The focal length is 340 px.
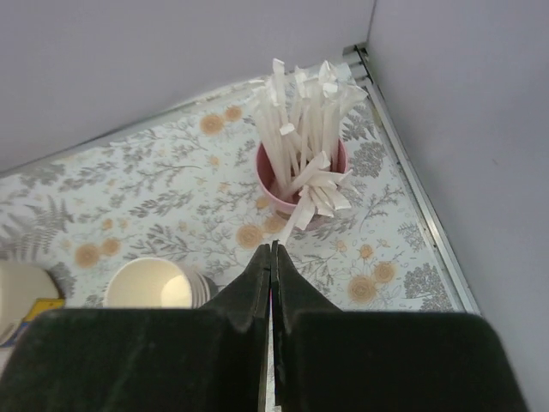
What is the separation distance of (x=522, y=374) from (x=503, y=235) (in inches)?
7.99

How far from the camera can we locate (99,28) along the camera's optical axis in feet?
1.344

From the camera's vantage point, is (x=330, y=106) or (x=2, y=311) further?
(x=2, y=311)

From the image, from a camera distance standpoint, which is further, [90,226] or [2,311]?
[90,226]

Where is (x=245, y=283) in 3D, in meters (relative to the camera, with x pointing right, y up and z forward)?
(-0.008, -0.021, 0.097)

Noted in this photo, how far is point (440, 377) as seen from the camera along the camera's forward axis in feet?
0.097

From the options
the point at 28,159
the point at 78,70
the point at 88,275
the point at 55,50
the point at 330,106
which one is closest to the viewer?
the point at 330,106

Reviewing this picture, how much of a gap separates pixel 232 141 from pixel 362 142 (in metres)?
0.211

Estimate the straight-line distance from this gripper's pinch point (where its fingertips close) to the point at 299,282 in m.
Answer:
0.052

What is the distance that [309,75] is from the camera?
0.339 m

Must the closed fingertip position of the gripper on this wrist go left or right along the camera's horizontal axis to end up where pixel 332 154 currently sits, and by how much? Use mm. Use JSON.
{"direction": "right", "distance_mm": 70}

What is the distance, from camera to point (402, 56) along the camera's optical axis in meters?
0.476

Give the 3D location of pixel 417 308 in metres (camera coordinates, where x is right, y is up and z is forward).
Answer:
(0.201, -0.139, 0.472)

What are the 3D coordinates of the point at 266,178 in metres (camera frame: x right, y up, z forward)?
(-0.010, 0.037, 0.404)

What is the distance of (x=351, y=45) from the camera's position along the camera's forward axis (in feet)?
1.916

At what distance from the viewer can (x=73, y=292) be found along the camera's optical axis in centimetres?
51.9

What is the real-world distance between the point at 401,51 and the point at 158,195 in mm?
426

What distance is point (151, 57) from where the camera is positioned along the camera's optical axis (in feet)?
1.558

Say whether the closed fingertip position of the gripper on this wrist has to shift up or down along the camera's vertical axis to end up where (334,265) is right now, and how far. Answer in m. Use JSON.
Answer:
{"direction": "down", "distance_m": 0.063}

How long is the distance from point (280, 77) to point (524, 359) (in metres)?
0.460

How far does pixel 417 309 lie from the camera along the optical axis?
1.547 ft

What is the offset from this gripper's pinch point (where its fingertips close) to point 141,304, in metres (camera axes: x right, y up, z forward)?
(-0.148, -0.086, 0.225)

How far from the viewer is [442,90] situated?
41.4 centimetres

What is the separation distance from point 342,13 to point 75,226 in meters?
0.541

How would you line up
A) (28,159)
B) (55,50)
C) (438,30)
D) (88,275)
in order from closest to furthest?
1. (438,30)
2. (55,50)
3. (88,275)
4. (28,159)

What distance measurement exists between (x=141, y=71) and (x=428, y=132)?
0.428 meters

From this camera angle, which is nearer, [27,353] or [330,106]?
[27,353]
